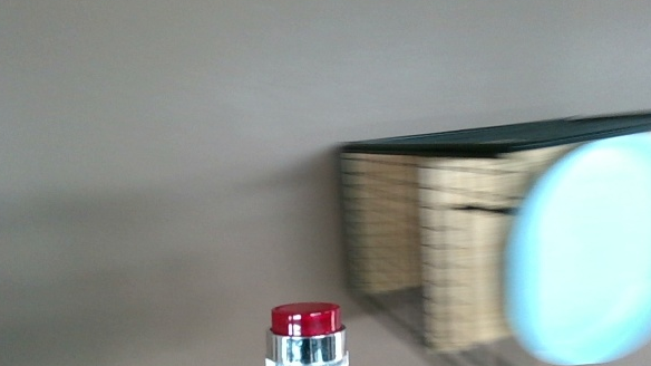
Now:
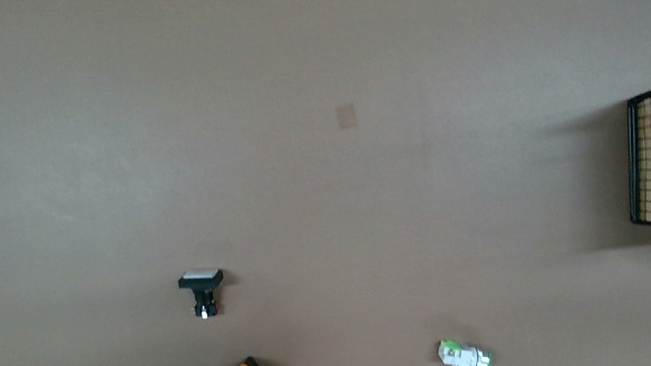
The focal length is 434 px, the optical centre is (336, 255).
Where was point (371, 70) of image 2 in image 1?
out of view
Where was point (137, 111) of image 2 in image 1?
out of view
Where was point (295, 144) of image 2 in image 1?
out of view
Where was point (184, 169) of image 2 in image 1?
out of view
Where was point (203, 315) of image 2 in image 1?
out of view
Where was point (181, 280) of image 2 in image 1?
out of view
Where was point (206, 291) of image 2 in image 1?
out of view
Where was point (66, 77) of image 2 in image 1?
out of view
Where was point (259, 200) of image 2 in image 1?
out of view
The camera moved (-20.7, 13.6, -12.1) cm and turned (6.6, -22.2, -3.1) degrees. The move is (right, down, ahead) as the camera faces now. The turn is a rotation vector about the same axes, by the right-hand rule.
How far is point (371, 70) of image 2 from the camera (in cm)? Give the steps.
In image 1: out of view, so can't triangulate
Depth by eye ≈ 53.3 cm
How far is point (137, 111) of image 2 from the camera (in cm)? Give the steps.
In image 1: out of view, so can't triangulate
Depth by eye ≈ 55.0 cm
